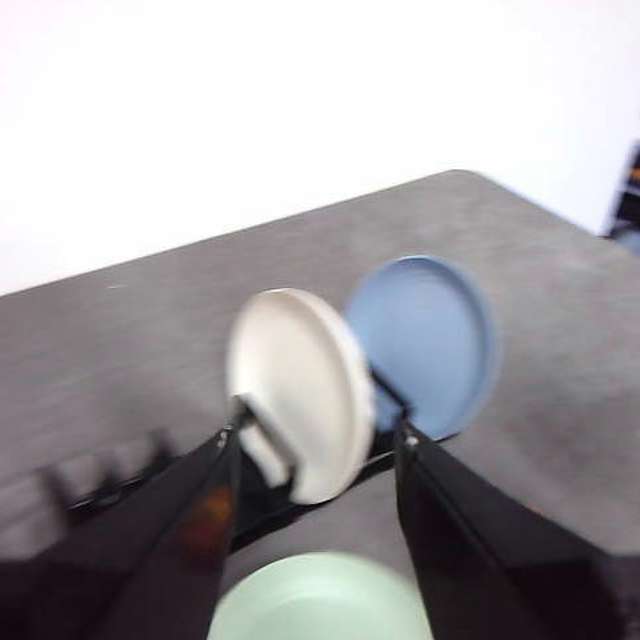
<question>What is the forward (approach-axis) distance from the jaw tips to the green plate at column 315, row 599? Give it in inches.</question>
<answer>11.3</answer>
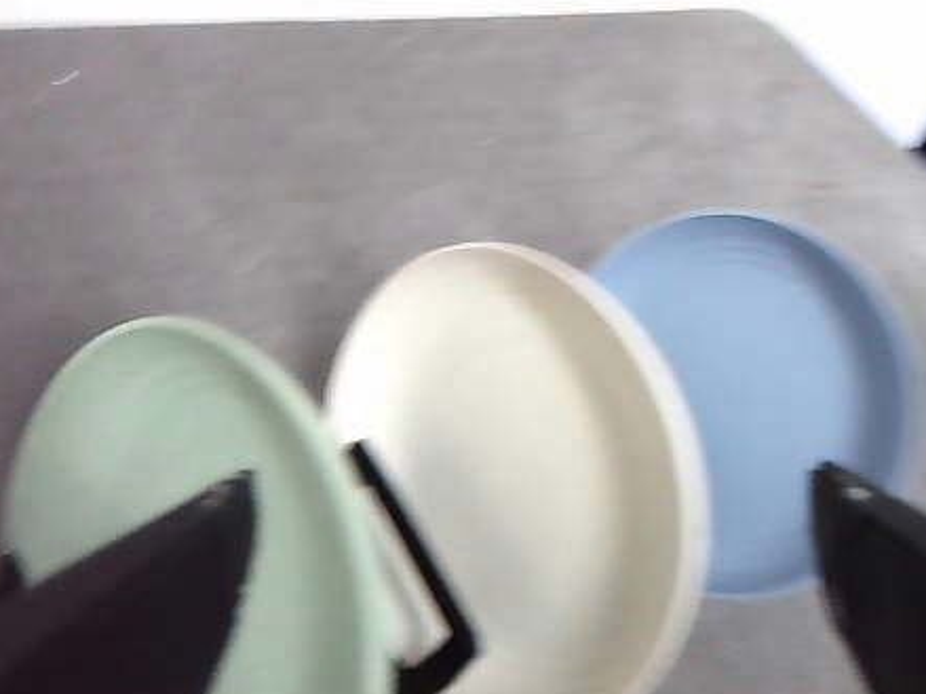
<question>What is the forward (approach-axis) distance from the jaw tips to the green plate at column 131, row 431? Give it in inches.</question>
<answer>8.3</answer>
